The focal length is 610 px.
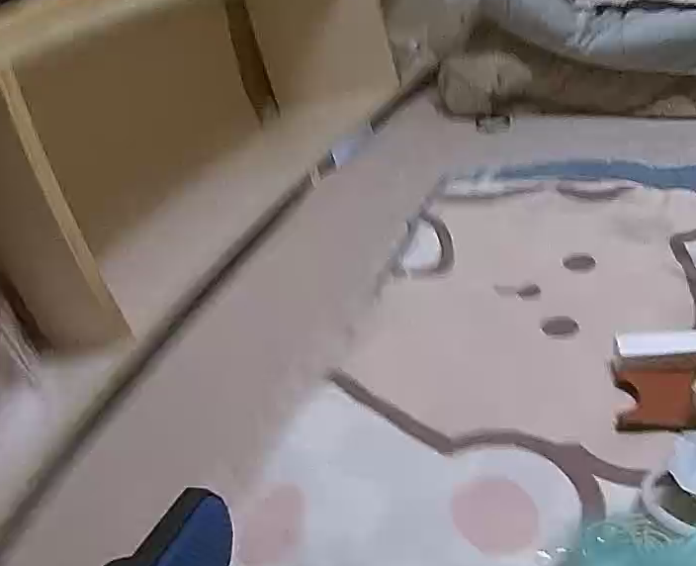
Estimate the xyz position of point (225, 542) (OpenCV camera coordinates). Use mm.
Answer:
(-25, 48, 107)

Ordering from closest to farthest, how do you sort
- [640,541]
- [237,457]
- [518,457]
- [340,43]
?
[640,541]
[518,457]
[237,457]
[340,43]

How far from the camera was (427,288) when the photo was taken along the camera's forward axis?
17.50 inches

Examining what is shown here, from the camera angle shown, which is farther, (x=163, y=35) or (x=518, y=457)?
(x=163, y=35)

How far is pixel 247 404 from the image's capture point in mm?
397

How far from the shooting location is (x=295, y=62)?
3.444 ft

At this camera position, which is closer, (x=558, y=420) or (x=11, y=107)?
(x=558, y=420)

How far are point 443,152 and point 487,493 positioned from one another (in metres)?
0.53

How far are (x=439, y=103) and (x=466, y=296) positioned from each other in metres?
0.58

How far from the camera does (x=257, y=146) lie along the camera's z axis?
0.94 metres

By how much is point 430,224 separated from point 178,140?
537 mm

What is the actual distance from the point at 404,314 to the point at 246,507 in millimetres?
181

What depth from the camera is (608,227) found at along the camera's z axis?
0.46 m

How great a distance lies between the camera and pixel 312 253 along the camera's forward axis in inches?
22.53

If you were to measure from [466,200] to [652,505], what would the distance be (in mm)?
355

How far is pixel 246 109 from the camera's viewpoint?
3.445 feet

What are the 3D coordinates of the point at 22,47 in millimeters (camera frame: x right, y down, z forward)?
(-252, -174, 384)

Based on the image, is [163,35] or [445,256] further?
[163,35]

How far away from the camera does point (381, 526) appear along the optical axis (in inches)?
10.79

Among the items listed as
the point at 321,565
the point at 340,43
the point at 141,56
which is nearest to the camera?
the point at 321,565

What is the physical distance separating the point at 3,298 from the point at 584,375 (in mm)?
472

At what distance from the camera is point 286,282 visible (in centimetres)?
53.9

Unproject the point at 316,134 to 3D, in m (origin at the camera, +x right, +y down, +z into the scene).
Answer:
(-0.052, -0.222, 0.896)
